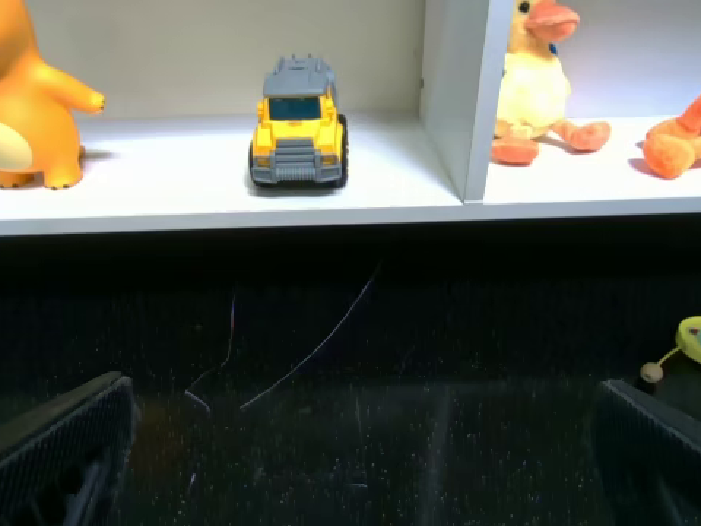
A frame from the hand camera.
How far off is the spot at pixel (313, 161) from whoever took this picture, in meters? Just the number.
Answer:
0.287
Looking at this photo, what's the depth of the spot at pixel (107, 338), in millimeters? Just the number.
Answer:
336
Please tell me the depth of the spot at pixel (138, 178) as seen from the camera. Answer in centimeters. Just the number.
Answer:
33.3
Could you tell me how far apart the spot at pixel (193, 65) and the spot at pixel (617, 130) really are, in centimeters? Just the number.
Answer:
37.9
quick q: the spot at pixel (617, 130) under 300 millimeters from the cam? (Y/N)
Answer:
N
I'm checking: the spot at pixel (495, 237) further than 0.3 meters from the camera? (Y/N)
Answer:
Y
